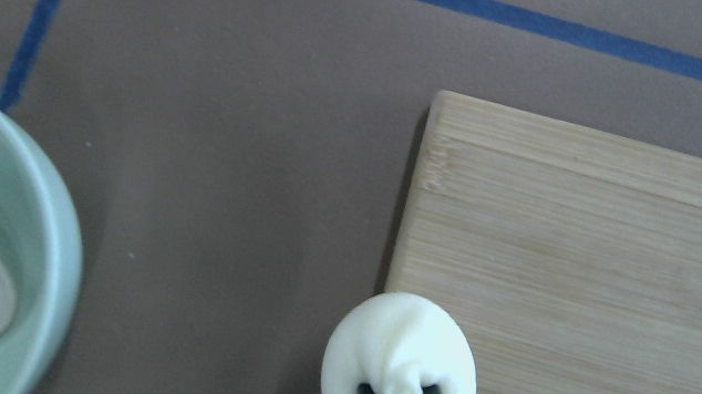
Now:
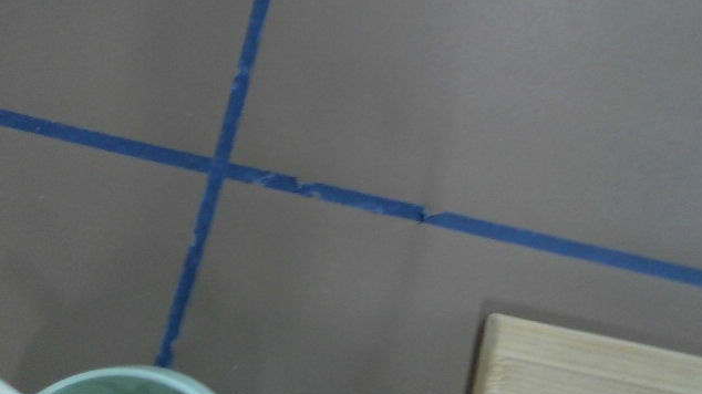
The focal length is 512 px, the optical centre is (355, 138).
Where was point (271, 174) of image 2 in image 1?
out of view
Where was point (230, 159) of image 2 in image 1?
out of view
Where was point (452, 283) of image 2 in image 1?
[387, 57]
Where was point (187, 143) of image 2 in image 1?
out of view
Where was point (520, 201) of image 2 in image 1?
out of view
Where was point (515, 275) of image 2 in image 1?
[473, 51]
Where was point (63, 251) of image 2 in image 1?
out of view
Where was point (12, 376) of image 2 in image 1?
out of view
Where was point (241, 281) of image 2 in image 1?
[104, 38]
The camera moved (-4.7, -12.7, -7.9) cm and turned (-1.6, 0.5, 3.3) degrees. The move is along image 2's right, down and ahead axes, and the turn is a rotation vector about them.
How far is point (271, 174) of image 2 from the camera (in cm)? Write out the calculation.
In image 1: out of view, so can't triangulate
Depth ≈ 30.9 cm
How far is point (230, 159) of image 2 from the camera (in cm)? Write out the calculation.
In image 1: out of view, so can't triangulate
Depth ≈ 31.0 cm
